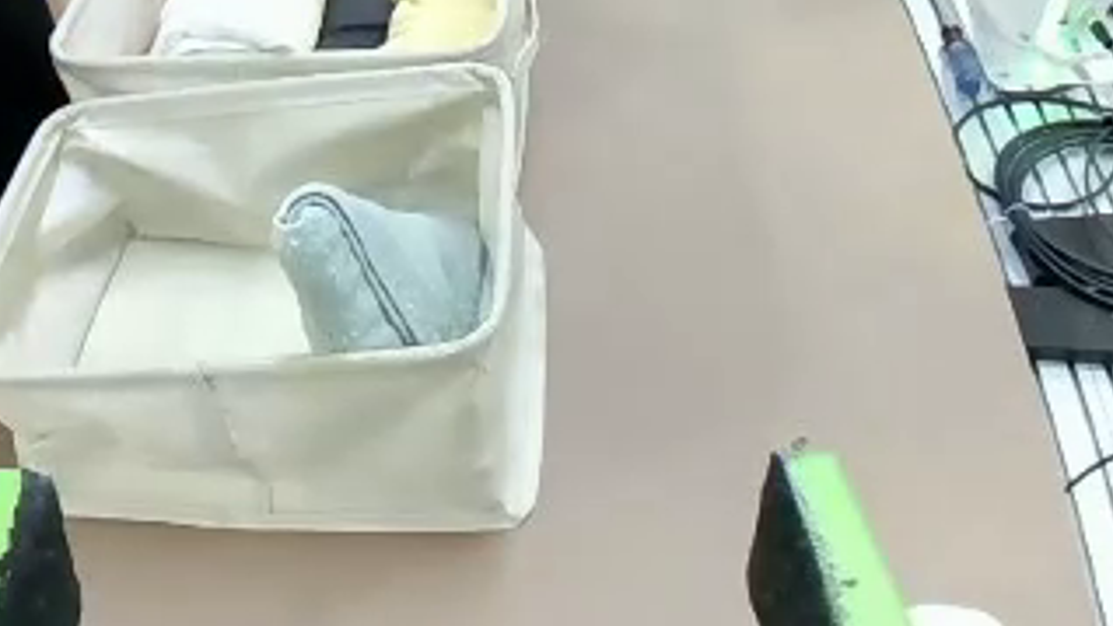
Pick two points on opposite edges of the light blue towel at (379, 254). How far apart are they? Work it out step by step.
True span ≈ 6.4 cm
Edges: (379, 204), (379, 347)
Span in pixels = 347 - 204 = 143 px
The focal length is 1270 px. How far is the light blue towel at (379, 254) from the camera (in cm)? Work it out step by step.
Distance = focal length · true span / span in pixels = 1270 · 6.4 / 143 = 56.8 cm
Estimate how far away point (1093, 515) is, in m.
0.717
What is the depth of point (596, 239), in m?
0.768
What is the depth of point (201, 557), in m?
0.627
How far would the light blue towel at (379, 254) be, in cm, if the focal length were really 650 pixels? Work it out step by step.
Distance = focal length · true span / span in pixels = 650 · 6.4 / 143 = 29.1 cm
